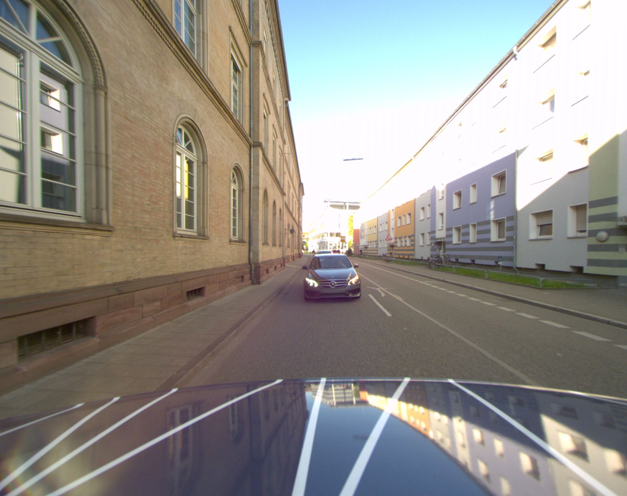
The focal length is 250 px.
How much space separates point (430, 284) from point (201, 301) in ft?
34.7

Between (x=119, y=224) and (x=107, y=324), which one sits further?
(x=119, y=224)

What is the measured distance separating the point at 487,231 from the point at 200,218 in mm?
16488

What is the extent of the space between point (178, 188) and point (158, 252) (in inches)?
73.0

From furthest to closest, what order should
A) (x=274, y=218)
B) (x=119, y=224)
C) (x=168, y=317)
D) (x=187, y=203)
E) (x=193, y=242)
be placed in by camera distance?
(x=274, y=218) > (x=187, y=203) > (x=193, y=242) > (x=168, y=317) > (x=119, y=224)

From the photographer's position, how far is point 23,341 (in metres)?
2.77

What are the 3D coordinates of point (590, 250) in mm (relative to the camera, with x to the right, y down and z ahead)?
(10665, 105, 9074)

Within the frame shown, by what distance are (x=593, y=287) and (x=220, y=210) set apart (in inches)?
552

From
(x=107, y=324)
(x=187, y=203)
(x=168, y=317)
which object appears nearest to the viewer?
(x=107, y=324)

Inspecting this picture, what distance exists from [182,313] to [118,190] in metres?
2.77

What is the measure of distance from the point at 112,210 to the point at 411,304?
293 inches

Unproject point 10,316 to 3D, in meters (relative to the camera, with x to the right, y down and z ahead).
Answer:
(-3.20, 0.72, 2.74)

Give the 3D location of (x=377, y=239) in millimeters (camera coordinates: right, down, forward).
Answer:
(11775, -1454, 45250)

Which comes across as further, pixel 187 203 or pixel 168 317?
pixel 187 203

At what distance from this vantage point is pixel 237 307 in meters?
6.96

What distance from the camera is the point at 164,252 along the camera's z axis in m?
5.18

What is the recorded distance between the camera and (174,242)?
5.45m

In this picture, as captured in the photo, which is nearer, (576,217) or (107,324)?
(107,324)

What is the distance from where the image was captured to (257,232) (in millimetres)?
10558

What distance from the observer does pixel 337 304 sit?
307 inches

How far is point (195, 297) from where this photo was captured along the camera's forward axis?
21.4 ft

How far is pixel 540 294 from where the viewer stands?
338 inches

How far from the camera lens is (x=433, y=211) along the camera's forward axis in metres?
23.2
